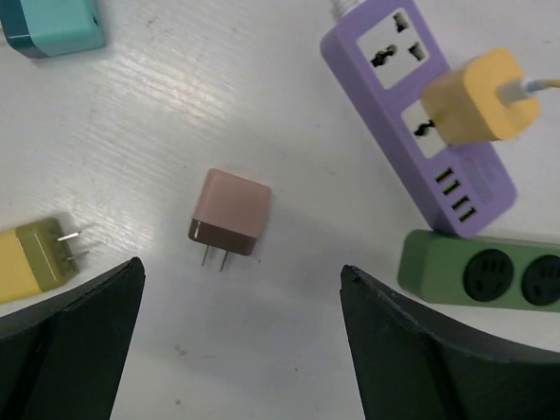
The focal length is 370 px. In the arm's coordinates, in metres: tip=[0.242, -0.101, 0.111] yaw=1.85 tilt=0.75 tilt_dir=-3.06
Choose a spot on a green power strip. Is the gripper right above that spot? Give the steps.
Green power strip: at (445, 270)
Going straight down, the gripper lands at: (224, 238)
Offset right in the image ≈ 0.144 m
Offset up in the image ≈ -0.021 m
Image right, in the arm's axes = (cos(yaw), sin(yaw)) = (cos(1.85), sin(1.85)) = (-0.276, 0.961)
Image up, in the arm's axes = (-sin(yaw), cos(yaw)) = (-0.961, -0.276)
Move = offset right * image right + offset up * image up = 0.144 * (-0.276, 0.961) + (-0.021) * (-0.961, -0.276) = (-0.020, 0.144) m
New position = tip + move = (0.242, -0.101) + (-0.020, 0.144) = (0.222, 0.043) m
Length of the move = sqrt((-0.020)^2 + 0.144^2) = 0.145 m
Lined up (within 0.02 m)? 0.145 >= 0.02, so no
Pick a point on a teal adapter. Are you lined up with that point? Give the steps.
Teal adapter: at (42, 26)
Going straight down, the gripper lands at: (224, 238)
Offset right in the image ≈ -0.095 m
Offset up in the image ≈ 0.114 m
Image right, in the arm's axes = (cos(yaw), sin(yaw)) = (cos(1.85), sin(1.85)) = (-0.276, 0.961)
Image up, in the arm's axes = (-sin(yaw), cos(yaw)) = (-0.961, -0.276)
Move = offset right * image right + offset up * image up = -0.095 * (-0.276, 0.961) + 0.114 * (-0.961, -0.276) = (-0.083, -0.123) m
New position = tip + move = (0.242, -0.101) + (-0.083, -0.123) = (0.159, -0.224) m
Length of the move = sqrt((-0.083)^2 + (-0.123)^2) = 0.148 m
Lined up (within 0.02 m)? 0.148 >= 0.02, so no
